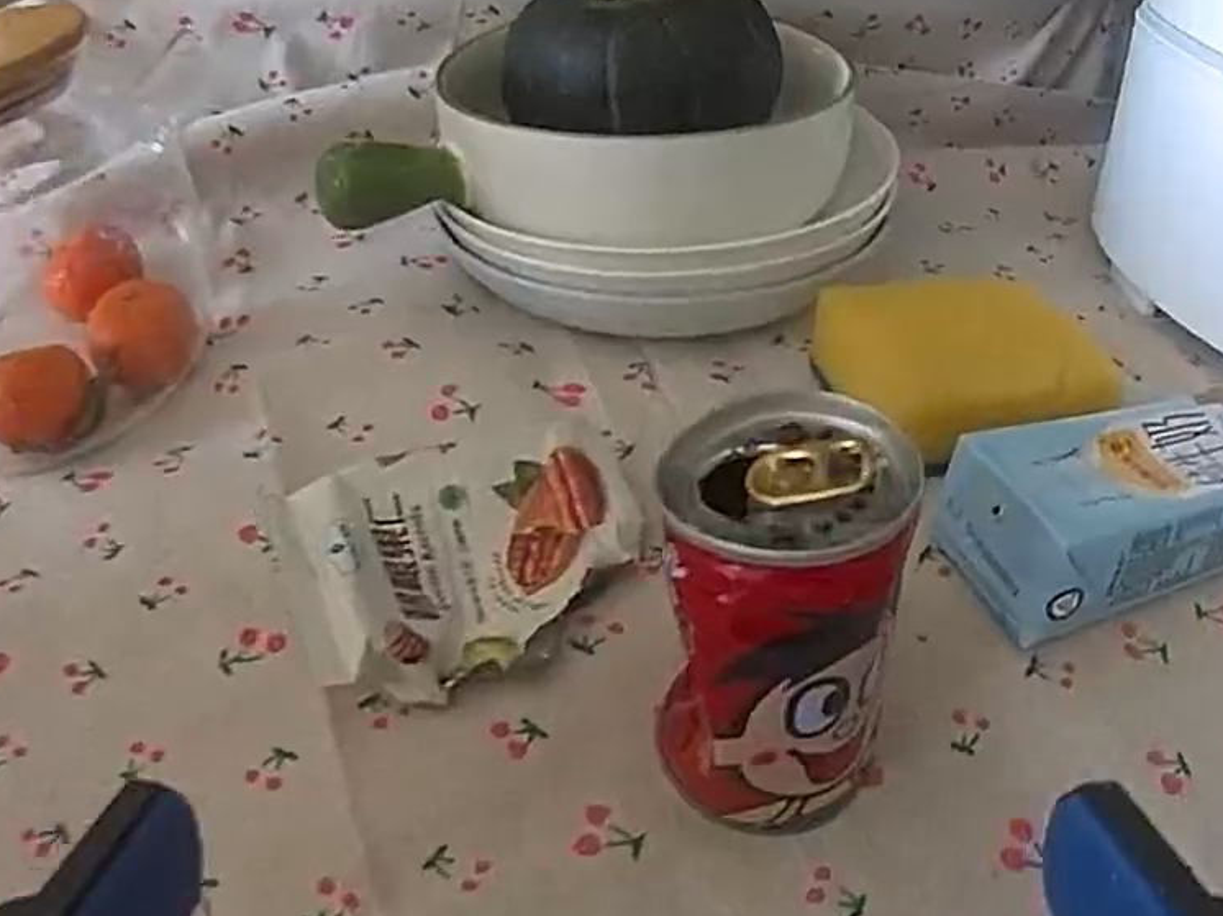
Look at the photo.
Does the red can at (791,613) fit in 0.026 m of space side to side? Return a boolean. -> false
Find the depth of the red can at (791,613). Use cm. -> approximately 16.4 cm
